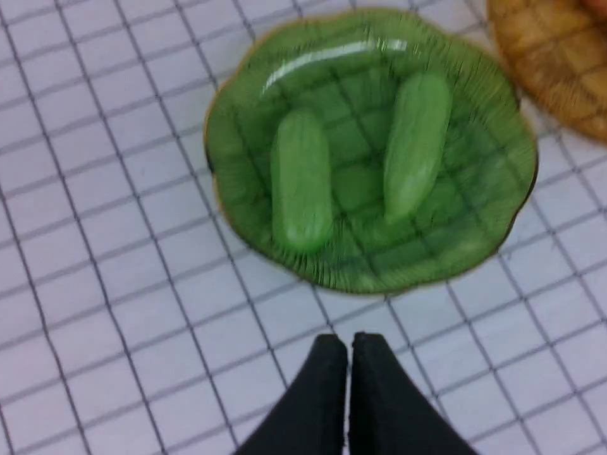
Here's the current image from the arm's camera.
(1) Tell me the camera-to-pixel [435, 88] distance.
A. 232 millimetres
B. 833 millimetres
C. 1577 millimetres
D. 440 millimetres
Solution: D.
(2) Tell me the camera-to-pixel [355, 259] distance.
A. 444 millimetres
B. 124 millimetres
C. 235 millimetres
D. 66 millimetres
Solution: A.
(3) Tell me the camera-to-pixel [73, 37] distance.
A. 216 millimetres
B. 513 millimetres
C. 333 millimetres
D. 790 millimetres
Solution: B.
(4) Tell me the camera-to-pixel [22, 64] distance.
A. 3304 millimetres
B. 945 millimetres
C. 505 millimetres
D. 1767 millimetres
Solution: C.
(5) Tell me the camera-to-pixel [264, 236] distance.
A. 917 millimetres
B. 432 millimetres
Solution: B.
